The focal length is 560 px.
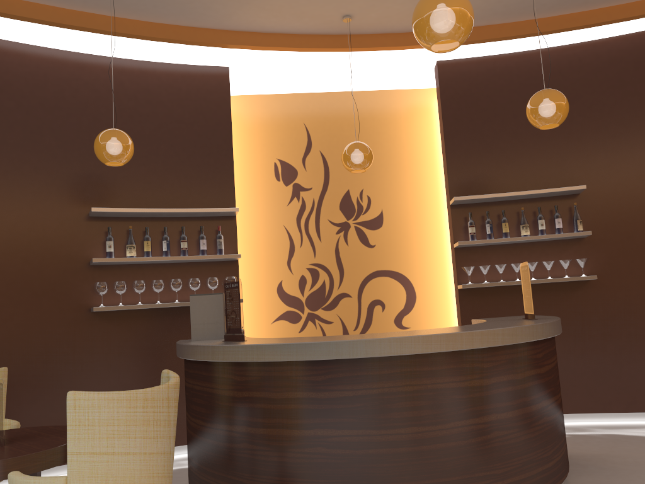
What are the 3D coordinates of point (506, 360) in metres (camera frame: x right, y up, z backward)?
(1.08, -0.69, -3.27)

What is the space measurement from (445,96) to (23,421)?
500 centimetres

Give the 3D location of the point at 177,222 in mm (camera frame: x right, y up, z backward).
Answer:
(-1405, 192, -5407)

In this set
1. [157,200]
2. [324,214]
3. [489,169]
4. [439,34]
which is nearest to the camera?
[439,34]

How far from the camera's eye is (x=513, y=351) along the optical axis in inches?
130

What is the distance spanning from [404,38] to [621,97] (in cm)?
225

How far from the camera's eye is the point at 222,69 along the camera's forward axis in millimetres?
5732

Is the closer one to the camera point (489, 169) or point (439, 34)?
point (439, 34)

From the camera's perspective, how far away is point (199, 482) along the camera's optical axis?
3.62 meters

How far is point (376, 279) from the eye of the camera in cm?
639

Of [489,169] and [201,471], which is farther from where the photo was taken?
[489,169]

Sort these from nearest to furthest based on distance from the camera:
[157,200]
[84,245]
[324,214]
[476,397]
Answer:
[476,397], [84,245], [157,200], [324,214]

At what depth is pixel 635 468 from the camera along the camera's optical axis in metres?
3.98

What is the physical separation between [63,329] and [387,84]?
4.44 meters

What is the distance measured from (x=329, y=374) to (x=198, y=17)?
145 inches

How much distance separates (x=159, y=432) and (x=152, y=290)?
2.79 metres

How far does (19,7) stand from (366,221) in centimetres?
393

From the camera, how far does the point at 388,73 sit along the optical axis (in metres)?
6.38

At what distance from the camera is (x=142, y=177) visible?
5.34 meters

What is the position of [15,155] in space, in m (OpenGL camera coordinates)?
(-2.66, 0.75, -4.85)

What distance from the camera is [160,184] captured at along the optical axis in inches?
212

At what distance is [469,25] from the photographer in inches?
104

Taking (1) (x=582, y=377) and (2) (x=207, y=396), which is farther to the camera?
(1) (x=582, y=377)
